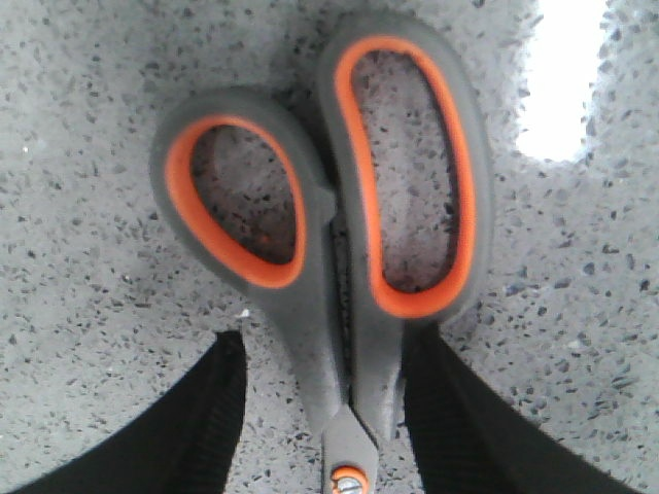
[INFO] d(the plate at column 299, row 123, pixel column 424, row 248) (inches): Plate not found.
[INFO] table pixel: column 82, row 330
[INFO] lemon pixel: Not in frame.
